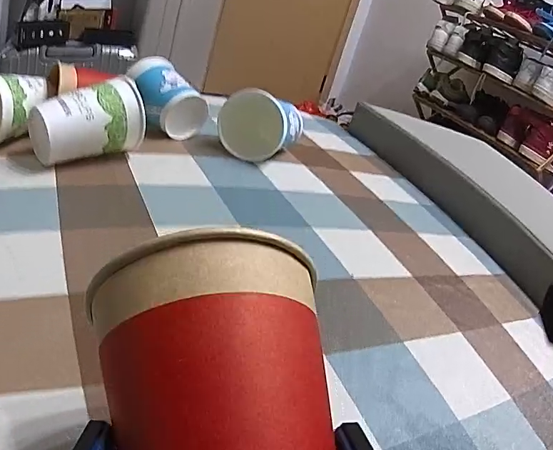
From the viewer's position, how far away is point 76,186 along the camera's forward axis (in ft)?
0.99

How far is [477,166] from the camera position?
0.55m

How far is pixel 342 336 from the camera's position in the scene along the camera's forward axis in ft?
0.81

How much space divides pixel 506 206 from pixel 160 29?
144.4 cm

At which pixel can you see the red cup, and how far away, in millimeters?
(217,427), 83 millimeters

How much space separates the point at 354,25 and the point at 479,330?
2395 mm

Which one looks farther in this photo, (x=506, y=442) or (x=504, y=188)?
(x=504, y=188)

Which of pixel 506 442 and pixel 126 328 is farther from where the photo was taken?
pixel 506 442

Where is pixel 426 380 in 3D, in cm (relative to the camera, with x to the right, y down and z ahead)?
(9.0, 8.7, 23.7)

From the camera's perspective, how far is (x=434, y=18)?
1913mm

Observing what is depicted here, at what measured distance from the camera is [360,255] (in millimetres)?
336

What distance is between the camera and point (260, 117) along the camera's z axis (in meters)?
0.41

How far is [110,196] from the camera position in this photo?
0.995 ft

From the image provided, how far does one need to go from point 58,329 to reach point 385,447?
0.17 metres

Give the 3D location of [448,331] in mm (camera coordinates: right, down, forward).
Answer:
(123, 70, 288)

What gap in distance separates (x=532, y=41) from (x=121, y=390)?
1.61m

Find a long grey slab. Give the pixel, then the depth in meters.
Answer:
(474,177), 0.495 meters

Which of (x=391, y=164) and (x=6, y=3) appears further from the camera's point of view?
(x=6, y=3)

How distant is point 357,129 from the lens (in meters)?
0.65
